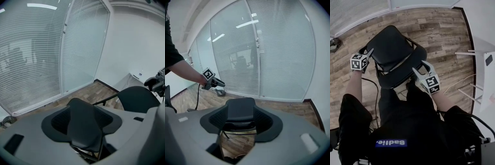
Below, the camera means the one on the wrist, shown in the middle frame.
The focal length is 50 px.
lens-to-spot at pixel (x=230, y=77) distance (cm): 122
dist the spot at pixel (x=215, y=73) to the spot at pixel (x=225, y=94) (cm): 76
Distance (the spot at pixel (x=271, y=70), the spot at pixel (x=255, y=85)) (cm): 47
